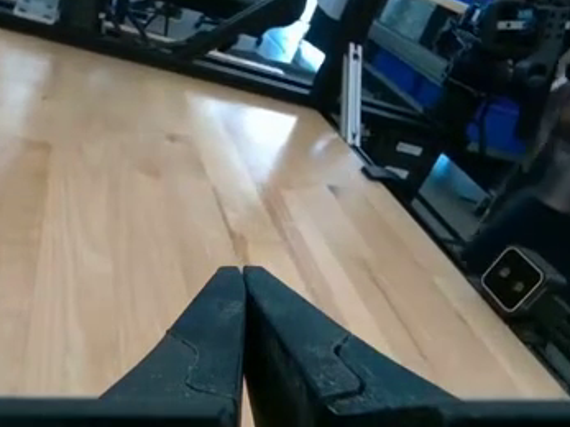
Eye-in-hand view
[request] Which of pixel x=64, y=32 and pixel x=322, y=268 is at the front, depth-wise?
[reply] pixel x=322, y=268
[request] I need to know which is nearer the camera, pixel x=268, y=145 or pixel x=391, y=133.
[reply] pixel x=268, y=145
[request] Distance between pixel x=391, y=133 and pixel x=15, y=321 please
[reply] 0.721 m
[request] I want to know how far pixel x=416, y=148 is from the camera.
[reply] 0.909 m
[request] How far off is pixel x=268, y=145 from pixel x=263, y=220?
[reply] 0.178 m
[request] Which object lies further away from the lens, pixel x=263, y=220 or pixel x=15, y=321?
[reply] pixel x=263, y=220
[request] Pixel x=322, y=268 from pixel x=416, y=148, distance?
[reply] 0.537 m
